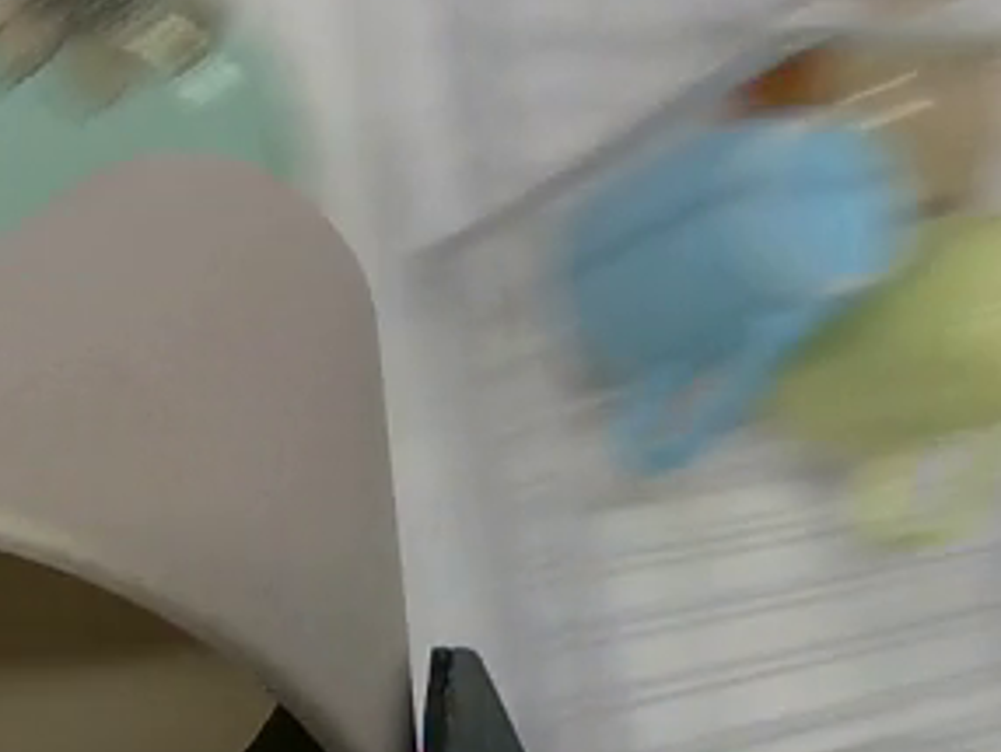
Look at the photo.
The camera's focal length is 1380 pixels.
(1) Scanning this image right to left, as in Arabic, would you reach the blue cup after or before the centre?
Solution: Before
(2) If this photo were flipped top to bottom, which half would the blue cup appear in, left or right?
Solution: Right
